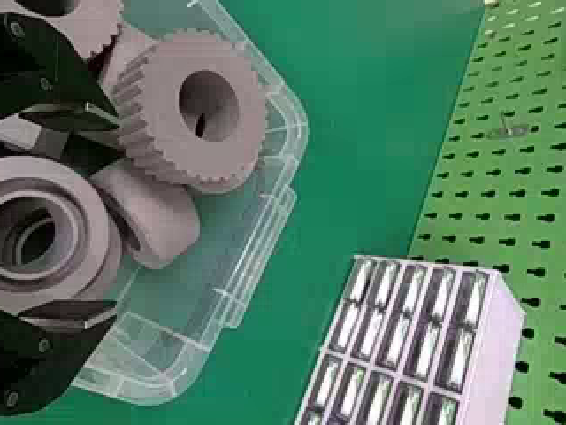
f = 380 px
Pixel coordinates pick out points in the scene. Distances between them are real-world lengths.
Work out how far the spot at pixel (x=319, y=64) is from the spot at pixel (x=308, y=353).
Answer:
They're about 43.6 centimetres apart.
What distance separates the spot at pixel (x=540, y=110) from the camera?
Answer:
That's 74.6 centimetres.
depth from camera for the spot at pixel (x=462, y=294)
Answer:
Maybe 49.5 centimetres.
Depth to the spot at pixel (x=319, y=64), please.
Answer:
That's 58.1 centimetres.
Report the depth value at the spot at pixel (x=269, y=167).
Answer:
Depth: 36.4 centimetres.
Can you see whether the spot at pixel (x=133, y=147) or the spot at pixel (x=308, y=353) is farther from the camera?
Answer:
The spot at pixel (x=308, y=353) is the farther one.
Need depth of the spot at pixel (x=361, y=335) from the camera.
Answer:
I'd estimate 55.1 centimetres.
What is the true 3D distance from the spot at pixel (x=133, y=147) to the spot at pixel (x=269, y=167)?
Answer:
I get 13.9 centimetres.
